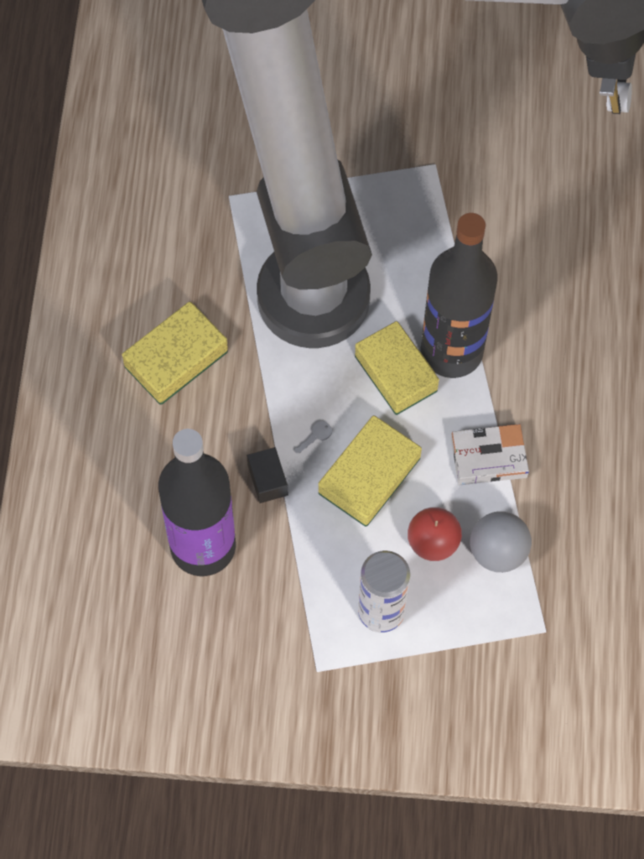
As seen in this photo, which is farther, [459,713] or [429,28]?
[429,28]

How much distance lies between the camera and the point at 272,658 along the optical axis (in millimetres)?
2145

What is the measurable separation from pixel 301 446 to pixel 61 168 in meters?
0.485

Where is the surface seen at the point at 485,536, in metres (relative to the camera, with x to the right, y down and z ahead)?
(0.183, 0.119, 2.135)

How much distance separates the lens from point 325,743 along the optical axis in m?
2.107

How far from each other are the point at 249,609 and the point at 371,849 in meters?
0.909

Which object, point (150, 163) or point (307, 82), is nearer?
point (307, 82)

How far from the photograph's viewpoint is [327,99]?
244.0cm

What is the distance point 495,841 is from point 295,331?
3.477ft

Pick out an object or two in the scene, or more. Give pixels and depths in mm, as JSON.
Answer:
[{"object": "can", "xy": [383, 590], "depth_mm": 2035}, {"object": "sponge", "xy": [397, 367], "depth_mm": 2249}]

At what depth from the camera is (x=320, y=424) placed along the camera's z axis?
2254 mm

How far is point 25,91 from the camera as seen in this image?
3.491 m

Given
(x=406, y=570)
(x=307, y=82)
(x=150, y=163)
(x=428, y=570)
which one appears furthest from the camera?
(x=150, y=163)

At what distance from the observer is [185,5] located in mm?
2496

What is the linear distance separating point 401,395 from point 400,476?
0.100 m

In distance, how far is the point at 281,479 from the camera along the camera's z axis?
86.37 inches

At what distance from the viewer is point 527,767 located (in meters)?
2.098

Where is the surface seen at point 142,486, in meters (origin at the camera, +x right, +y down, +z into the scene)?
(-0.208, 0.066, 2.227)
